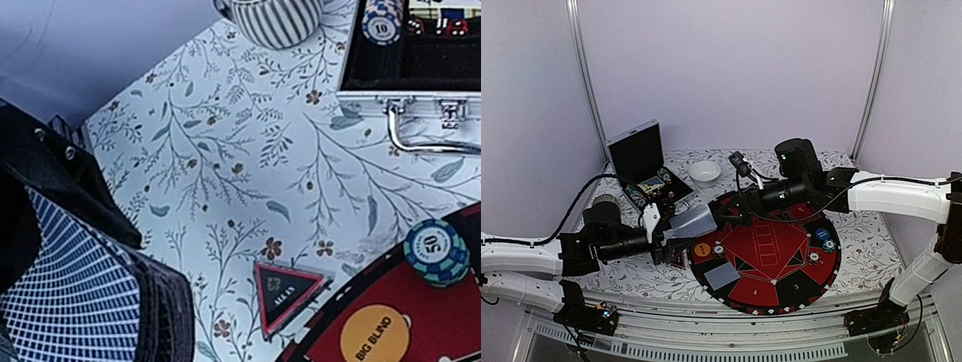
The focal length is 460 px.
Question: Give the depth of the red-edged black triangle marker near (285, 294) relative to the camera.
Answer: 33.6cm

Question: Let me know how far beyond the surface at (395, 217) the surface at (181, 182) sits along the viewing direction.
Answer: 12.1cm

Question: I'd like the distance from the camera to the surface at (47, 200).
Answer: 14.6cm

Question: Identify the one closer to the camera: the surface at (405, 31) or the surface at (414, 265).
Answer: the surface at (414, 265)

Question: the depth at the striped mug near (271, 2)?
Answer: 44.3cm

Question: dist the striped mug near (271, 2) to the surface at (181, 182)?
Answer: 20.6cm

